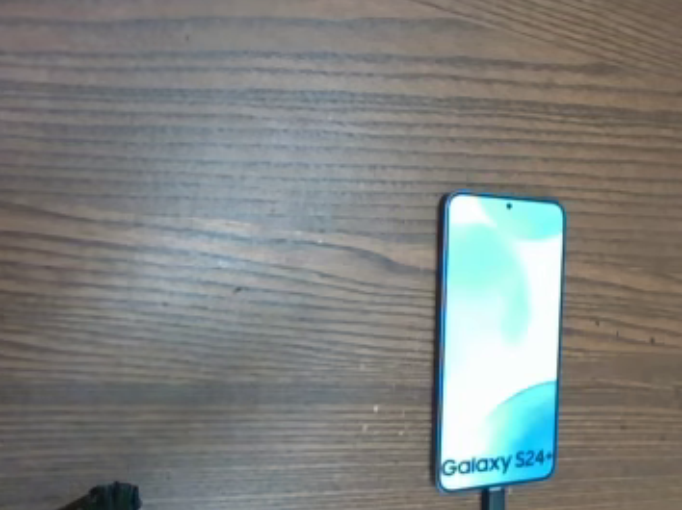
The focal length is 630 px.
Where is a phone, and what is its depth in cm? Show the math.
Location: (501, 233)
Edge pixels: (494, 485), (504, 197)
Size in the image = √((504 - 494)² + (485 - 197)²) = 288 px
True size ≈ 15.6 cm
Distance = focal length · true size / size in the image = 630 · 15.6 / 288 = 34.1 cm
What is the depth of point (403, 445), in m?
0.326
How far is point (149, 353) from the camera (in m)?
0.269
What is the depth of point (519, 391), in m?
0.346
